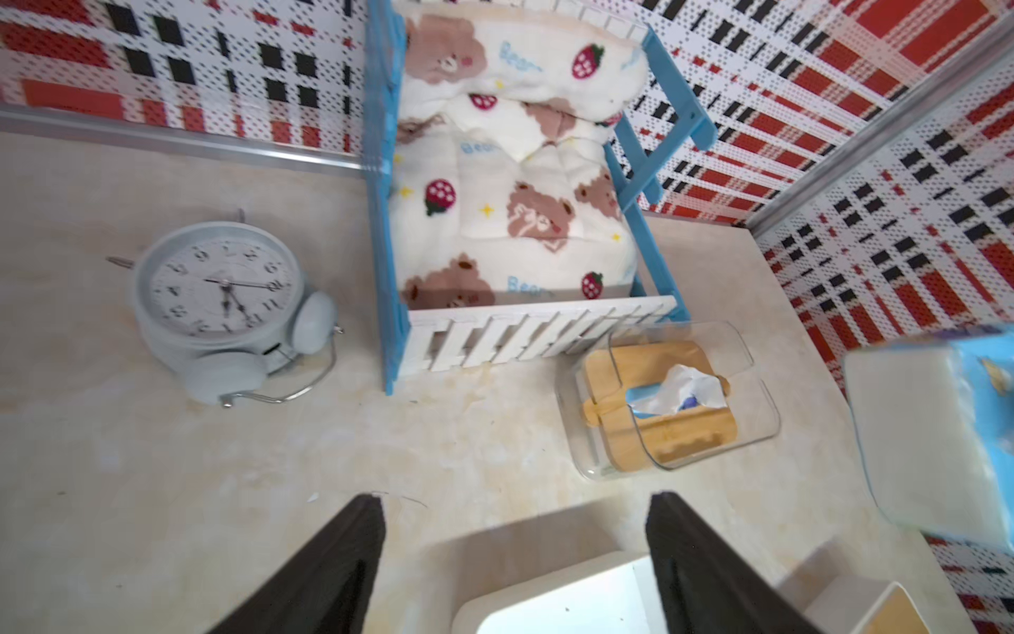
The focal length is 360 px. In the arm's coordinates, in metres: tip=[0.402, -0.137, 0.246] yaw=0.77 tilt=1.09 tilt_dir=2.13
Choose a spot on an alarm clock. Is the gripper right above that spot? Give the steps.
Alarm clock: at (230, 313)
Spot straight below the gripper: (399, 546)
Offset right in the picture ≈ -0.151 m
Offset up in the picture ≈ 0.134 m
Picture right, in the arm's axes = (cos(yaw), sin(yaw)) = (cos(0.77), sin(0.77)) = (0.718, 0.696)
Picture up, in the arm's axes = (-sin(yaw), cos(yaw)) = (-0.696, 0.718)
Move = offset right × picture right + offset up × picture up = -0.151 × (0.718, 0.696) + 0.134 × (-0.696, 0.718) = (-0.202, -0.009) m
New position = tip + move = (0.402, -0.137) + (-0.202, -0.009) = (0.200, -0.146) m
Distance to move = √((-0.202)² + (-0.009)²) = 0.202 m
Lined up (within 0.02 m)? 0.202 ≥ 0.02, so no
